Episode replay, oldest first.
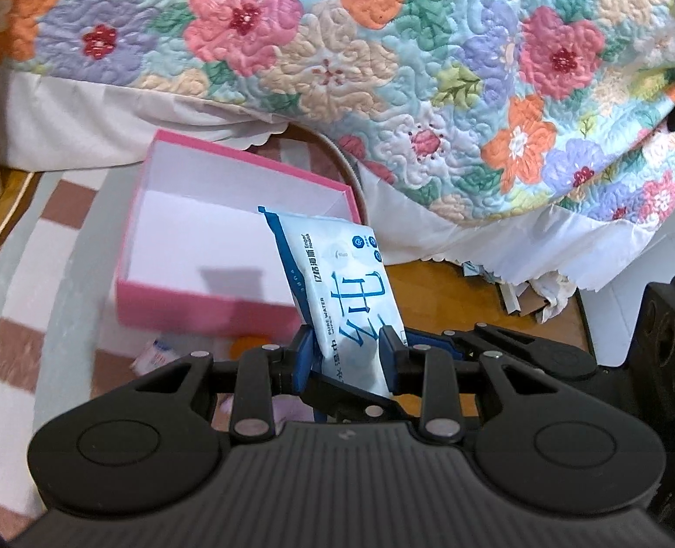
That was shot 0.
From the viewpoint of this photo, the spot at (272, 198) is 45.2 cm away.
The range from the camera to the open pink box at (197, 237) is 40.4 cm.
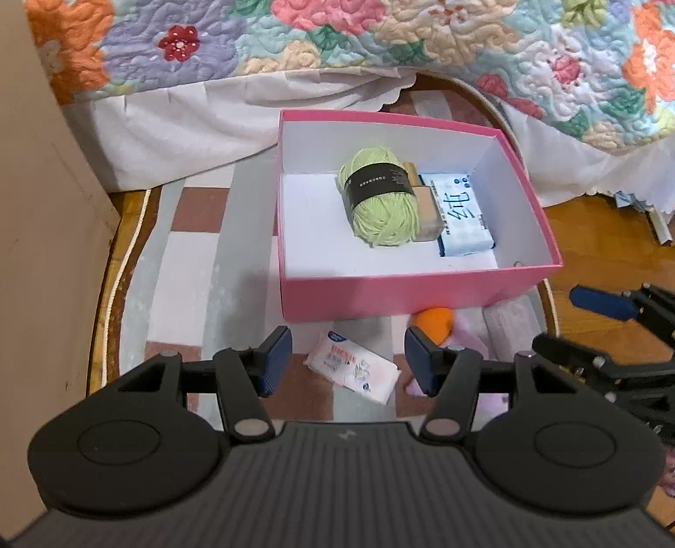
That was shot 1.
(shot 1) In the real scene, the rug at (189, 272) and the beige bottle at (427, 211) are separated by 28.6 cm, point to point.
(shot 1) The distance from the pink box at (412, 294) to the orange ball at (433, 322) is 5.4 cm.
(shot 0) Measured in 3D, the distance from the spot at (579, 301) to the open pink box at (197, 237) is 196.6 cm.
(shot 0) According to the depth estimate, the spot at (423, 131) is 39.0 cm from the camera.
